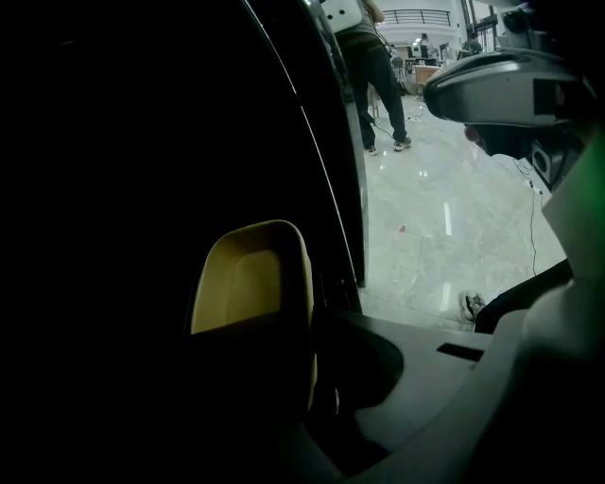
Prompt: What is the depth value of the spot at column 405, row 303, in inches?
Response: about 20.7 inches

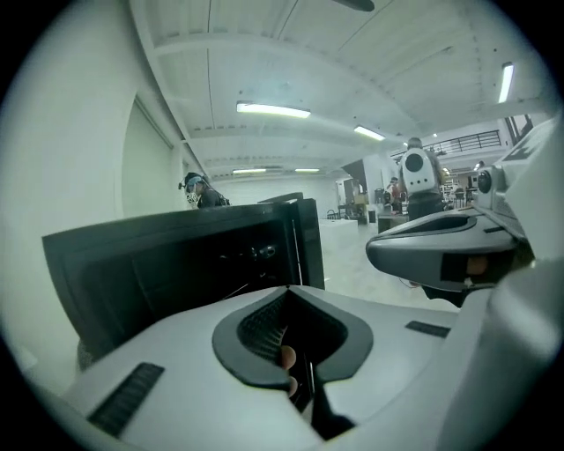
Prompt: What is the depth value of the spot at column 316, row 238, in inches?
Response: about 11.6 inches

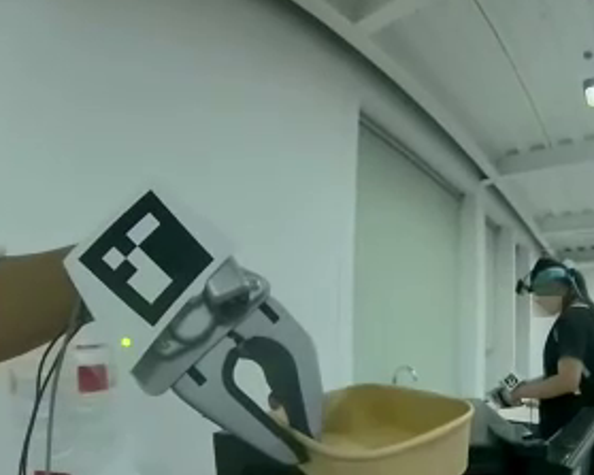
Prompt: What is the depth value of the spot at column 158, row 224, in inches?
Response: about 7.3 inches

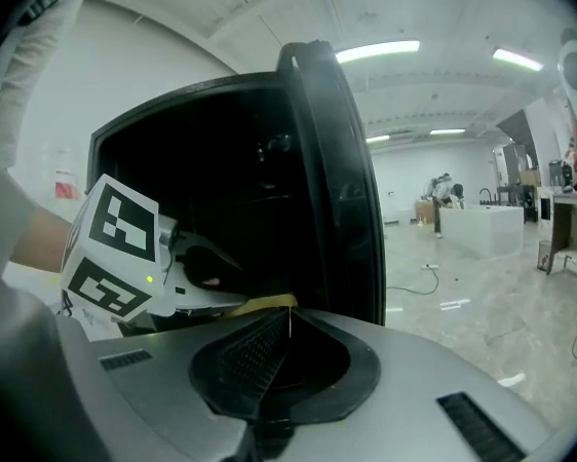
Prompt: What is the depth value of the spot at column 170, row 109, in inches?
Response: about 6.2 inches

